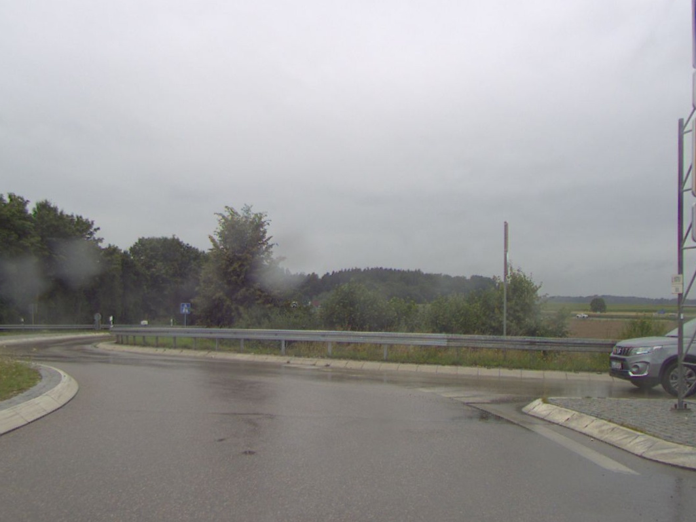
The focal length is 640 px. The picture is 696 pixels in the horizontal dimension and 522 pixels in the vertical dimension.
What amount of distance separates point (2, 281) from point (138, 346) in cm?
4370

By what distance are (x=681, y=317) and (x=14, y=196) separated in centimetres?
6063

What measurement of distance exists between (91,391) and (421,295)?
1803 centimetres

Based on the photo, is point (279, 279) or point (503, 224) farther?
point (279, 279)

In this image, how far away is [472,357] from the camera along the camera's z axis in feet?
58.3

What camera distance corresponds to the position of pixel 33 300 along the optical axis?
2199 inches

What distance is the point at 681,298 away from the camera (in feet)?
30.2

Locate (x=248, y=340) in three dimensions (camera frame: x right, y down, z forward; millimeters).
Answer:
(-4048, 3120, 25671)

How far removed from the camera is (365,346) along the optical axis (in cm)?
1984

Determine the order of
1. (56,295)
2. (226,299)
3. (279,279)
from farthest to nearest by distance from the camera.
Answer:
(56,295)
(279,279)
(226,299)

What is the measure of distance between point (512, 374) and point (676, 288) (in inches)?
311

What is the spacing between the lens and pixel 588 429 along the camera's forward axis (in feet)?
27.3

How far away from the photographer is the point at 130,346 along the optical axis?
2481 cm

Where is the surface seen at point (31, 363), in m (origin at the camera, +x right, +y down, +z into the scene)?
(-6.57, 2.03, 12.57)

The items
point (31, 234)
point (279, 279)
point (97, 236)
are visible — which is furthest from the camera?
point (97, 236)

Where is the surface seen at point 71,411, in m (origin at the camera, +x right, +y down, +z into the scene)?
(-3.72, 1.95, 8.19)

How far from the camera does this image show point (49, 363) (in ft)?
43.5

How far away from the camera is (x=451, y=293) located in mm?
22130

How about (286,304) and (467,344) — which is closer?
(467,344)

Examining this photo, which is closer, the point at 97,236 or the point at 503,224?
the point at 503,224

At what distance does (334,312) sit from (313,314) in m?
1.71

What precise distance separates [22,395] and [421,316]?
1663 centimetres

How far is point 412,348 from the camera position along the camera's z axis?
18.9m
